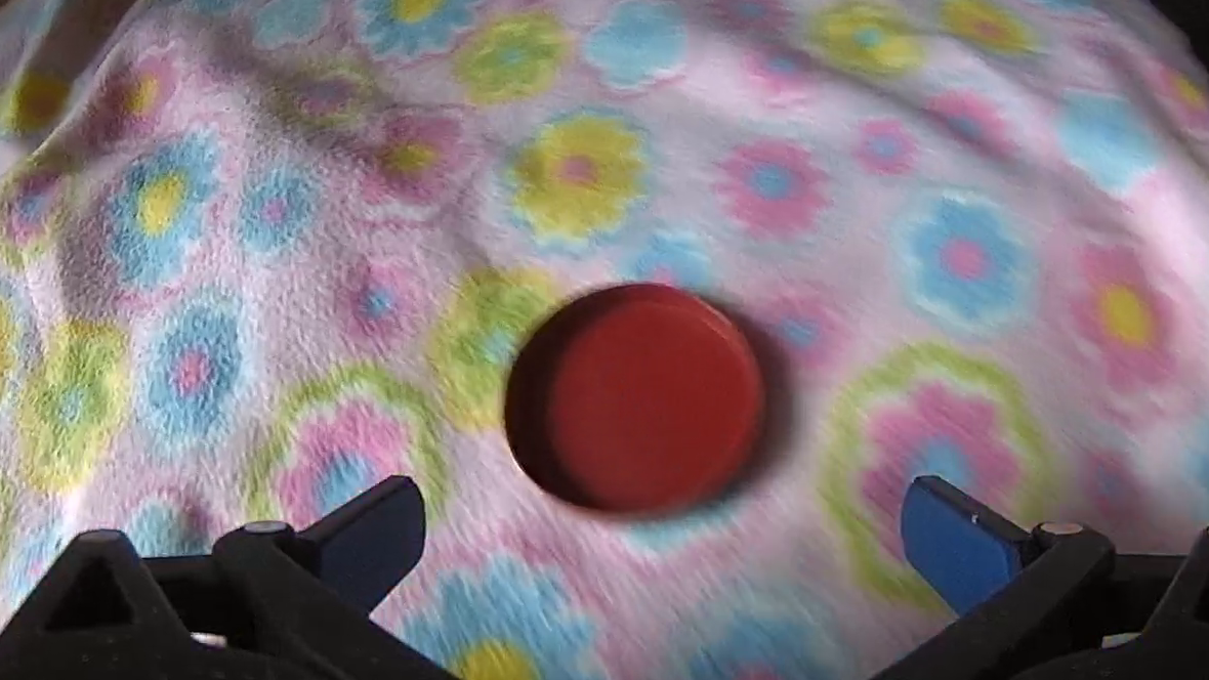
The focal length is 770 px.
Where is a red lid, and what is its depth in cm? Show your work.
Position in the image: (635, 397)
Edge pixels: (506, 399), (762, 399)
Size in the image = 762 − 506 = 256 px
True size ≈ 7.5 cm
Distance = focal length × true size ÷ size in the image = 770 × 7.5 ÷ 256 = 22.6 cm
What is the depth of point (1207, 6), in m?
0.485
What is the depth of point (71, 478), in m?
0.208
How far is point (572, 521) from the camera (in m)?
0.212
